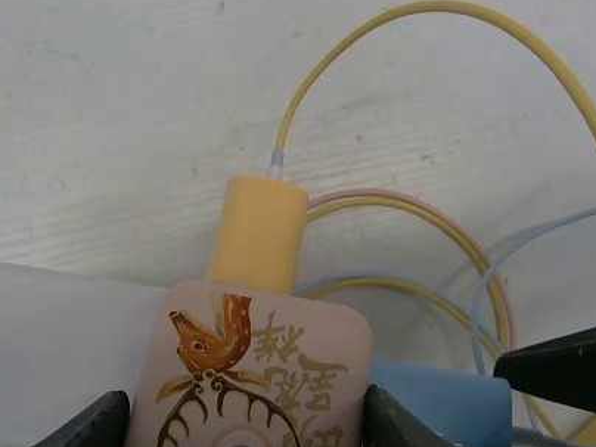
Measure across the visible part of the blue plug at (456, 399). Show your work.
Physical size ≈ 3.7 cm
Edges: (385, 360), (510, 429)
Size in pixels = sqrt((510 - 385)^2 + (429 - 360)^2) = 143 px
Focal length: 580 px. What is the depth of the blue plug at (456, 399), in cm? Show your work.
Depth = focal length * physical size / size in pixels = 580 * 3.7 / 143 = 15.0 cm
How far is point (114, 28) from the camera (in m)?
0.241
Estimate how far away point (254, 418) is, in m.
0.135
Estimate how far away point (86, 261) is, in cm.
24.4
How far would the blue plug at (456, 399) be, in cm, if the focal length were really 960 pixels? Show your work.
Depth = focal length * physical size / size in pixels = 960 * 3.7 / 143 = 24.8 cm
